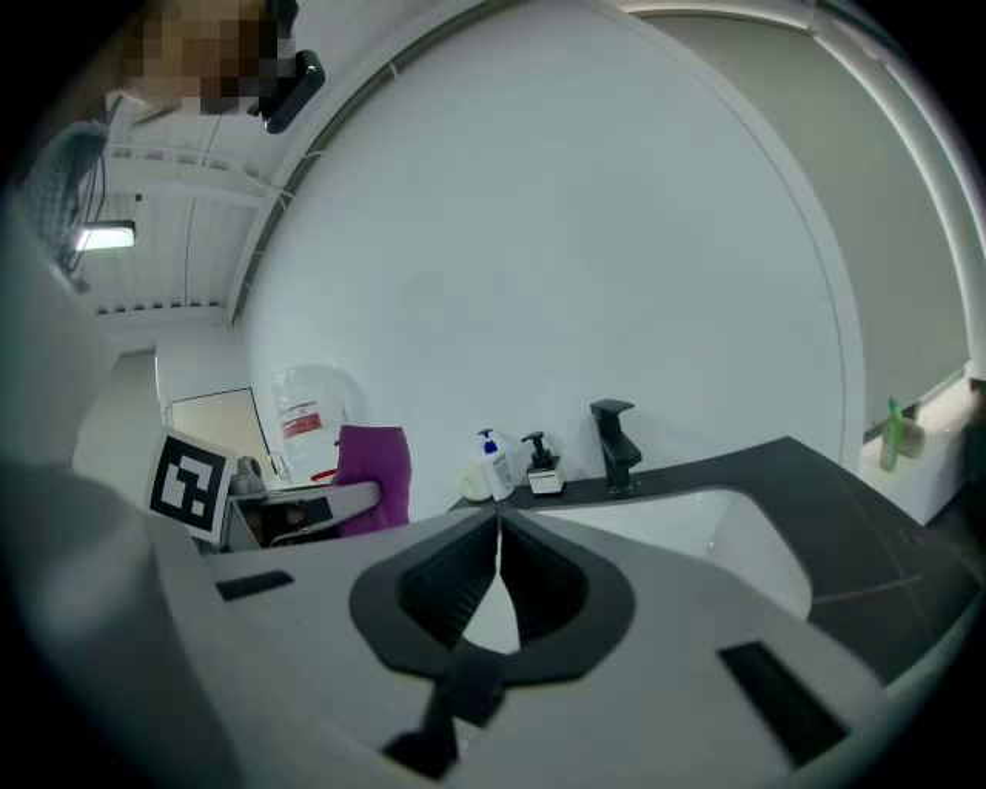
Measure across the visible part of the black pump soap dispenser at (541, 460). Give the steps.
Real size ~ 14.9 cm
Edge pixels: (536, 432), (549, 494)
Apparent size = sqrt((549 - 536)**2 + (494 - 432)**2) = 63 px
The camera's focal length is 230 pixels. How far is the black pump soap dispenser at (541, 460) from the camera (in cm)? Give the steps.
Distance from the camera = focal length * real size / apparent size = 230 * 14.9 / 63 = 54.4 cm
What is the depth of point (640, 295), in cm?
41.0
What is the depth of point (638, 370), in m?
0.438
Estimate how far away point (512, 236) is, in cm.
49.8
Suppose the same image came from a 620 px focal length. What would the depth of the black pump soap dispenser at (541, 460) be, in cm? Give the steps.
Distance from the camera = focal length * real size / apparent size = 620 * 14.9 / 63 = 146.6 cm
